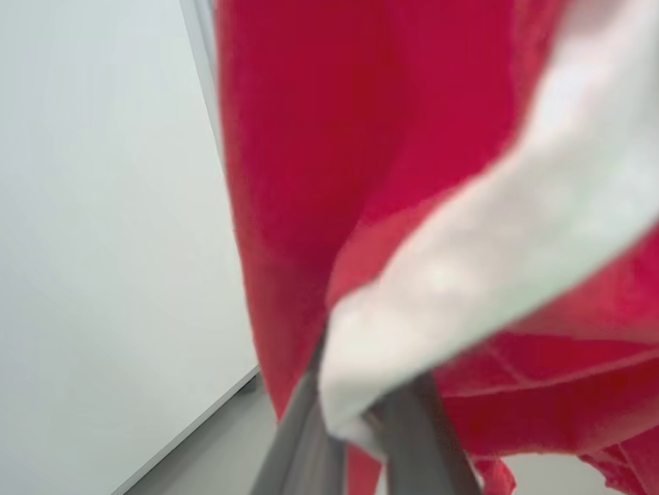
| depth to the spot at pixel (199, 183) | 0.718 m |
| more distant: the spot at pixel (99, 402) or the spot at pixel (166, 340) | the spot at pixel (166, 340) |
| line length the spot at pixel (67, 164) to the spot at pixel (166, 205) | 0.146 m |
| Euclidean distance the spot at pixel (166, 340) to the spot at pixel (199, 183) | 0.263 m |
